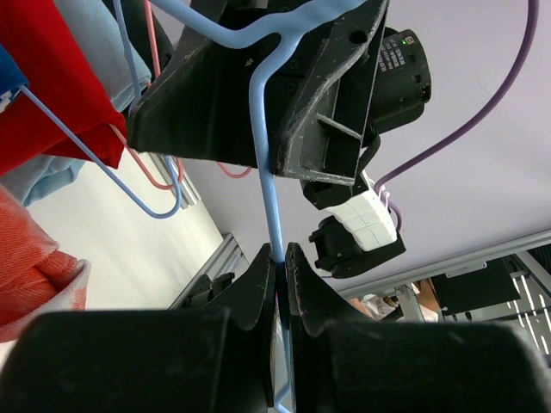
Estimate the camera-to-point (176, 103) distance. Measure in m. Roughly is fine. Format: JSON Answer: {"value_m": 0.13}
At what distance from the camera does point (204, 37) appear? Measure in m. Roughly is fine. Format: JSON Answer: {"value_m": 0.15}
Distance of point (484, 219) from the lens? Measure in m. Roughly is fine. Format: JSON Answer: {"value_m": 0.84}
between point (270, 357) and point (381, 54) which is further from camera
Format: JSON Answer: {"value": "point (381, 54)"}
